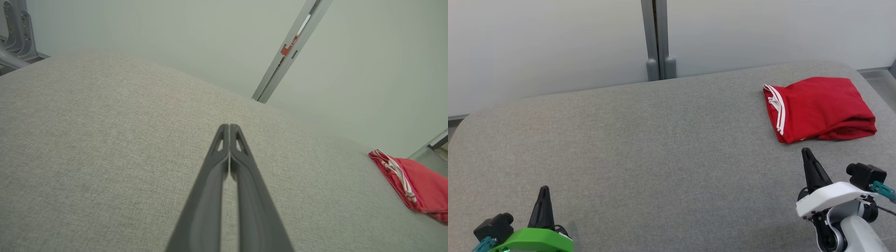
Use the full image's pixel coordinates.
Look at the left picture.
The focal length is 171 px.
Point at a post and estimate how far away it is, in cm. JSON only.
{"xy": [287, 56], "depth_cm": 68.9}
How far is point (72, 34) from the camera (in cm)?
66.6
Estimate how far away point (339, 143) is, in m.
0.464
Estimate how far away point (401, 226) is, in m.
0.295
